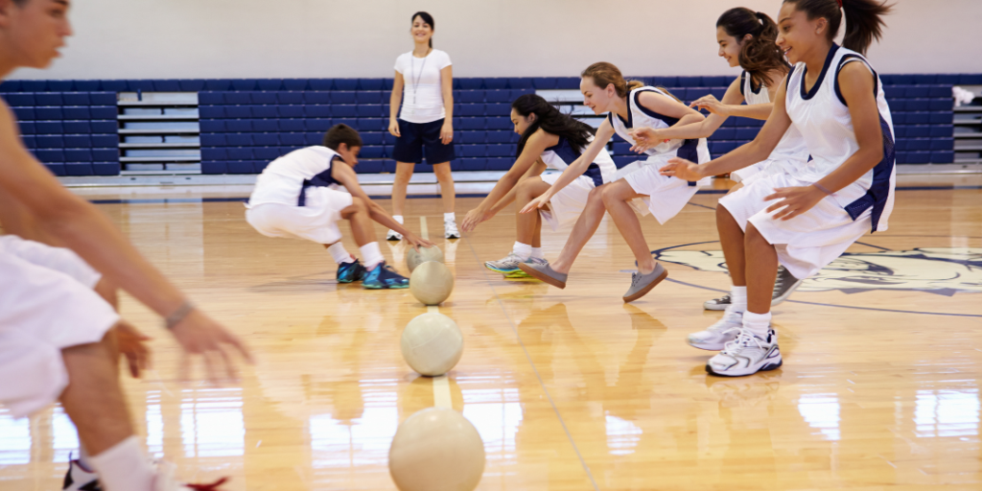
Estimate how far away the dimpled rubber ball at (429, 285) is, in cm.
346.3
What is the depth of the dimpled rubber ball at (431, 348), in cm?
238.1
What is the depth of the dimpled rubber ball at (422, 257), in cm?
413.3
